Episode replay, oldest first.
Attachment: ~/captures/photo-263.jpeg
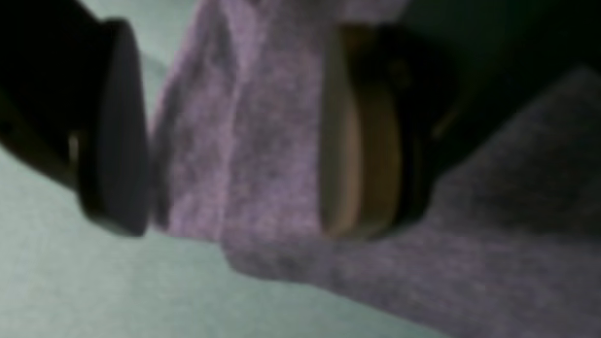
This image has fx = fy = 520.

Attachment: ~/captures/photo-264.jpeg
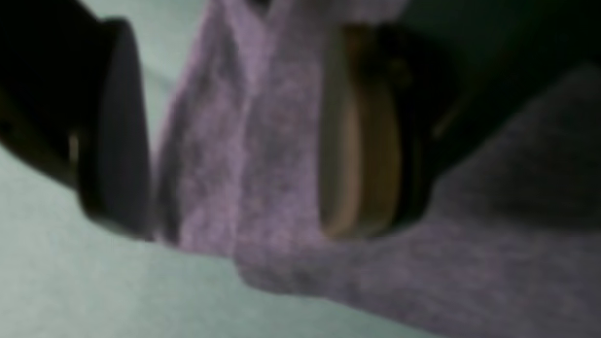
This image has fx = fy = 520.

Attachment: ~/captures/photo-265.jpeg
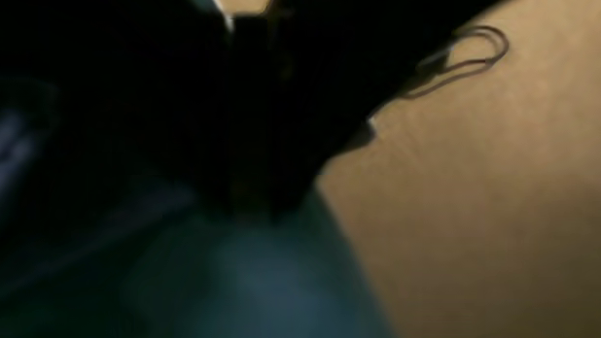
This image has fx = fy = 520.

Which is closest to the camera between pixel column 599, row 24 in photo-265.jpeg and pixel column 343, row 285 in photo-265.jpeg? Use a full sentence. Between pixel column 599, row 24 in photo-265.jpeg and pixel column 343, row 285 in photo-265.jpeg, the one more in the foreground is pixel column 343, row 285 in photo-265.jpeg.
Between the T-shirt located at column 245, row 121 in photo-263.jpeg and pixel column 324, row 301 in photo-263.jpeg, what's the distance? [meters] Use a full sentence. A straight line from the T-shirt located at column 245, row 121 in photo-263.jpeg to pixel column 324, row 301 in photo-263.jpeg would be 0.08 metres long.
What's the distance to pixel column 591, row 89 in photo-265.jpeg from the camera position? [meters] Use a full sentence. The distance between the camera and pixel column 591, row 89 in photo-265.jpeg comes out to 1.01 metres.
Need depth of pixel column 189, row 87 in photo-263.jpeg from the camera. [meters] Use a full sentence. The range from the camera to pixel column 189, row 87 in photo-263.jpeg is 0.20 metres.
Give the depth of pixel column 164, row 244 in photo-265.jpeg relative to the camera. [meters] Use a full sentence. Pixel column 164, row 244 in photo-265.jpeg appears at a camera distance of 0.18 metres.
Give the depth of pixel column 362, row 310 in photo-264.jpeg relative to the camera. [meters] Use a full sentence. The camera sees pixel column 362, row 310 in photo-264.jpeg at a depth of 0.20 metres.
